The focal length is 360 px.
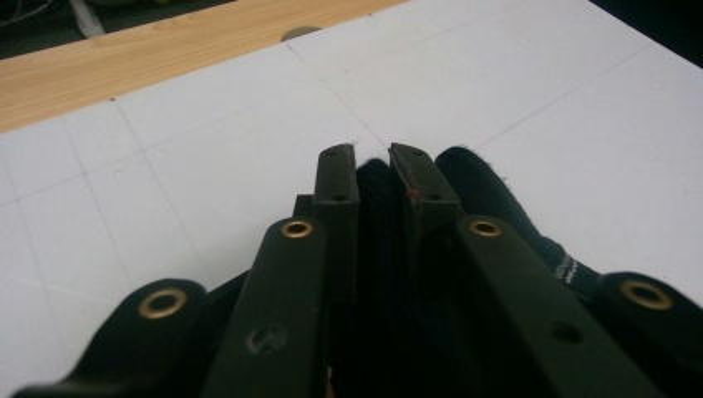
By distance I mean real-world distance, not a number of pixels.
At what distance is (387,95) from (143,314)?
0.698 ft

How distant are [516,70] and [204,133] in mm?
228

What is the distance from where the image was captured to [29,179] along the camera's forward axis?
183 mm

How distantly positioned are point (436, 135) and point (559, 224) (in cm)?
8.7

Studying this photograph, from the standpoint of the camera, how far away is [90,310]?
15.2cm

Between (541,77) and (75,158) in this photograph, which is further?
(541,77)

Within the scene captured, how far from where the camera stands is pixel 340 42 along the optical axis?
27.0cm

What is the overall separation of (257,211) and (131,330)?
0.433 ft

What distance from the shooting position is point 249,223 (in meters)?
0.182

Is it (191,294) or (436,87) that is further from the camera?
(436,87)

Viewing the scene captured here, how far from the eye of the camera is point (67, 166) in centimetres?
19.0

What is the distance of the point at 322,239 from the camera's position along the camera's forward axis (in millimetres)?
75

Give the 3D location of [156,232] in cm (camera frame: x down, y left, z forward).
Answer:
(1.6, 9.5, 17.5)

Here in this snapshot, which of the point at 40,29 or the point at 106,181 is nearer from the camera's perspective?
the point at 106,181

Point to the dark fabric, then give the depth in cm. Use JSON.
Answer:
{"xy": [382, 216], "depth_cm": 10.1}

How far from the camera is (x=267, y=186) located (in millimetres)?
195

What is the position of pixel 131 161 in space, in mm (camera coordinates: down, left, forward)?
(-21, 120, 195)

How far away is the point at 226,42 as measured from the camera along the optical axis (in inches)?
11.35
